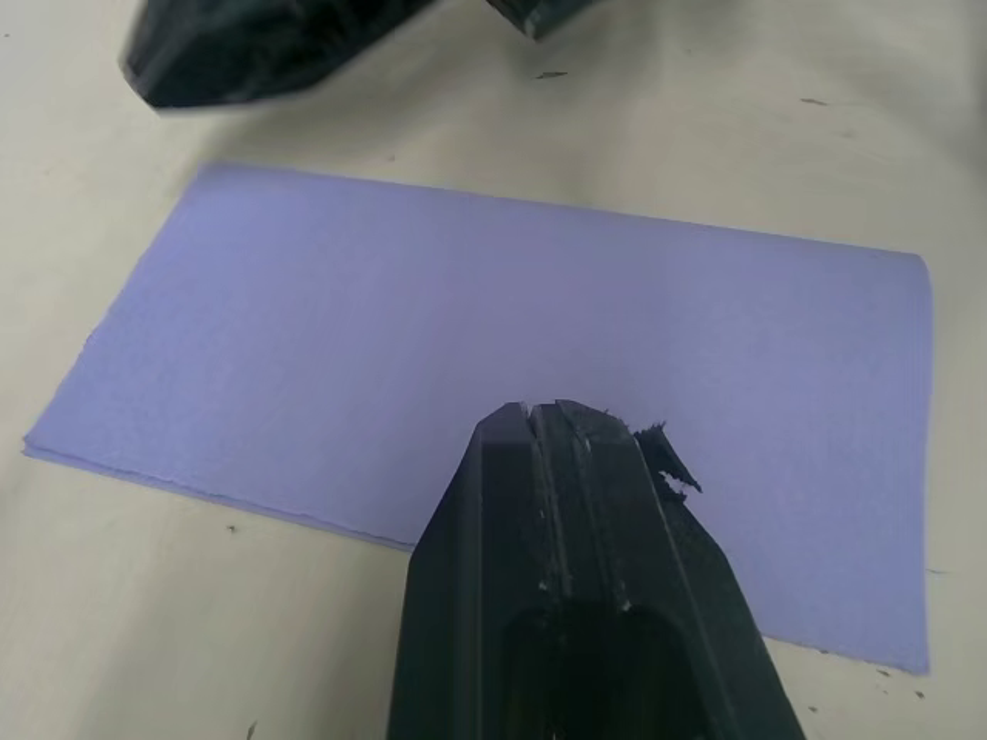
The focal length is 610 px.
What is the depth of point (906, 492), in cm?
9.4
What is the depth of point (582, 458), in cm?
7.0
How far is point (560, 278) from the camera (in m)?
0.121
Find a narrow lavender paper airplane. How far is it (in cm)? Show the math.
Location: (299, 358)
Endpoints: (133, 274), (924, 466)
Apparent size = sqrt((924 - 133)^2 + (466 - 274)^2) = 814 px
Actual size: about 15.6 cm
Depth = focal length * actual size / apparent size = 610 * 15.6 / 814 = 11.7 cm
